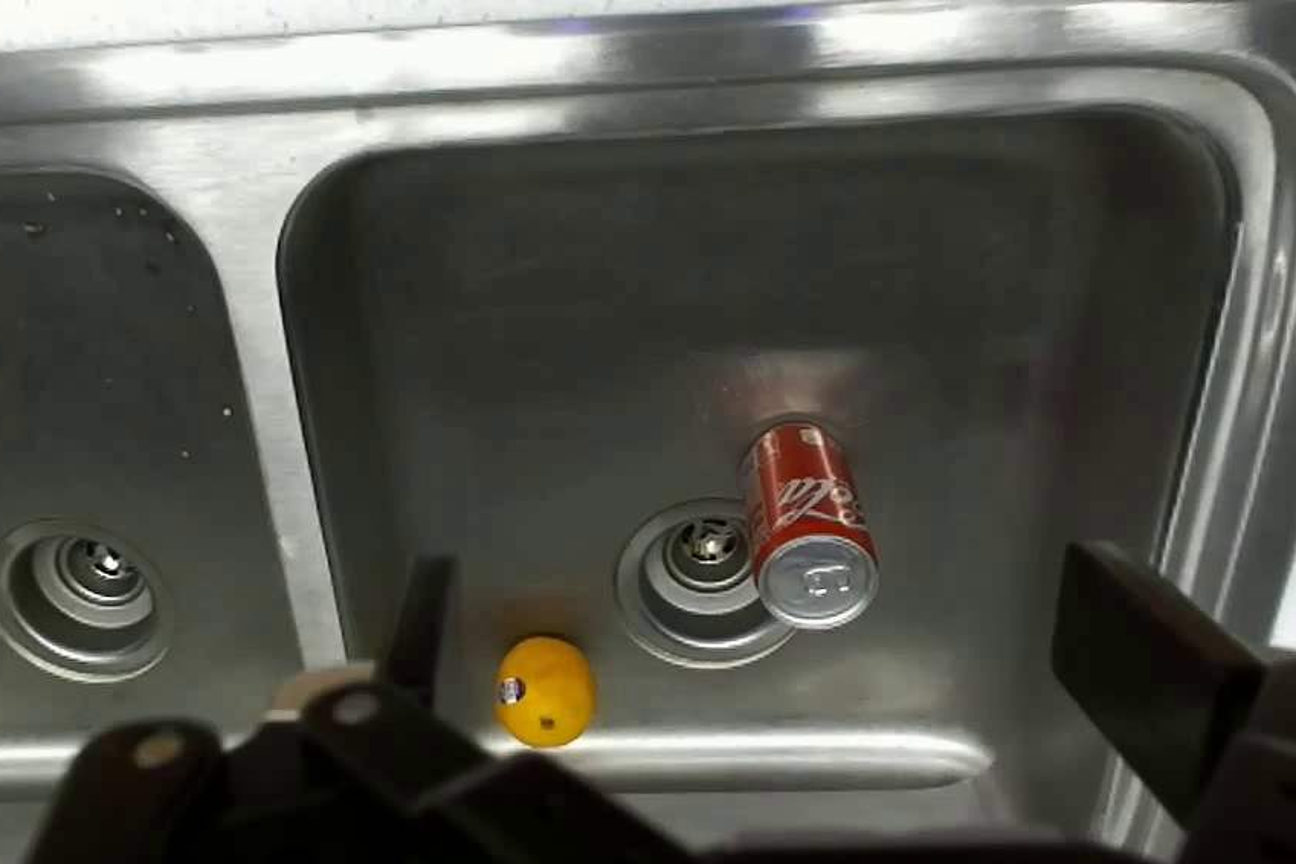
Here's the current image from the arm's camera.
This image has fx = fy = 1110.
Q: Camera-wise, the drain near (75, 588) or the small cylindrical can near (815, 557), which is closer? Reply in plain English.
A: The small cylindrical can is closer.
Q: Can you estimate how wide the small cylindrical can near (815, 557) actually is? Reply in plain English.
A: Maybe 2.0 inches.
